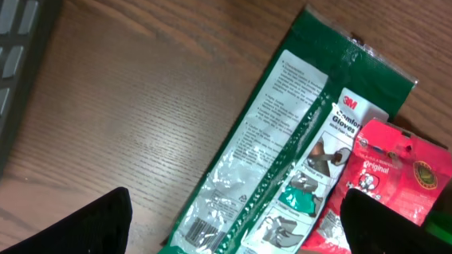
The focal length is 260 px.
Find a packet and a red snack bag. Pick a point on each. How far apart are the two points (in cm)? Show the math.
Packet: pixel (329, 87), depth ≈ 25.1 cm
Red snack bag: pixel (400, 169), depth ≈ 25.0 cm
Gap across the image ≈ 10.6 cm
Depth gap = 25.1 - 25.0 = 0.1 cm
Total distance = sqrt(gap across the image^2 + depth gap^2) = sqrt(10.6^2 + 0.1^2) = 10.6 cm
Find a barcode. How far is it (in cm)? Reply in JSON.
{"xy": [203, 236], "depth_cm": 27.9}
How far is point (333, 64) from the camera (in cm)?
25.2
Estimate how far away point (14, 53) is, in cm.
19.3
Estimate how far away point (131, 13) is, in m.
0.240
